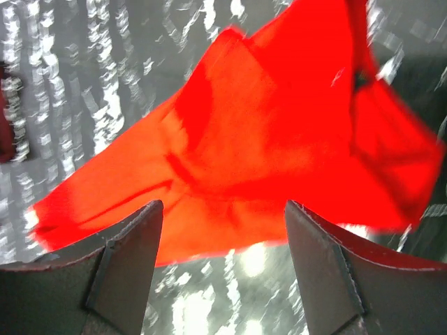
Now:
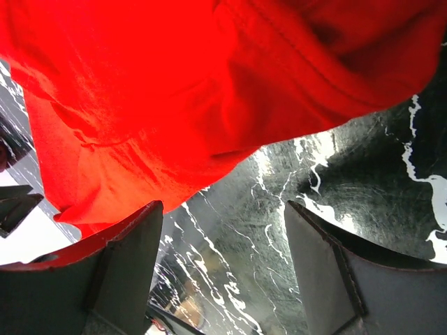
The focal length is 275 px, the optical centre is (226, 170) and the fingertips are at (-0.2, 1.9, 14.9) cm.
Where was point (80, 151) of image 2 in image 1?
[152, 190]
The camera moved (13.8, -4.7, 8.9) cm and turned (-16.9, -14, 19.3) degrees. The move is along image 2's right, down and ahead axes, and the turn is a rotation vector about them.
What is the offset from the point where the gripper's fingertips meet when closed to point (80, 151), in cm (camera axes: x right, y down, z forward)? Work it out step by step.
In image 1: (152, 190)
Lens distortion: small
Corrected for the turn = (152, 190) rotated by (16.9, 14, -19.3) degrees = (217, 122)
Disparity in x = 217 - 80 = 137 px
Pixels from centre = 217 - 226 = -9 px
Depth = (focal length * move right - pixels from centre * move ahead) / disparity = (275 * 13.8 - (-9) * 8.9) / 137 = (3795 - (-80.1)) / 137 = 3875.1 / 137 = 28.3 cm
Right of the camera ≈ -15.2 cm
Down from the camera ≈ -1.9 cm
From the fingertips = (right, down, depth) - fingertips = (-15.2, -1.9, 28.3) - (-0.2, 1.9, 14.9) = (-15.0, -3.8, 13.4) cm
Would the fingertips close on that exact spot? no
